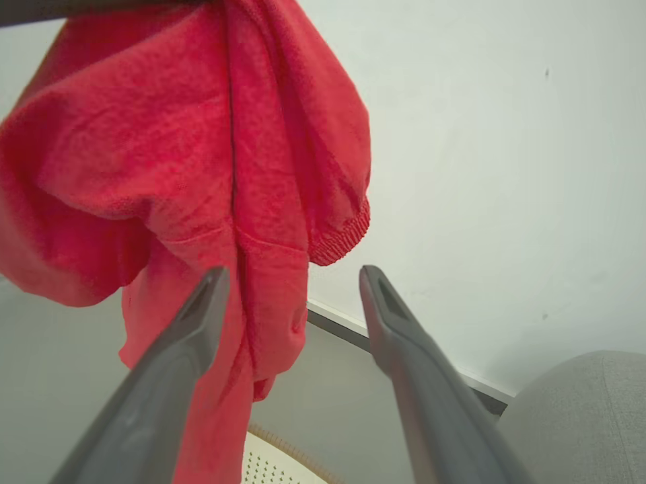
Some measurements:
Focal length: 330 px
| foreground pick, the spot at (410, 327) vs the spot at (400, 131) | The spot at (410, 327). |
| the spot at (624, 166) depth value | 44 cm. |
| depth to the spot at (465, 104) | 50 cm. |
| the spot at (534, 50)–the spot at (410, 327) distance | 52 cm. |
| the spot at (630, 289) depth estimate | 48 cm. |
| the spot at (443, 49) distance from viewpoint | 50 cm. |
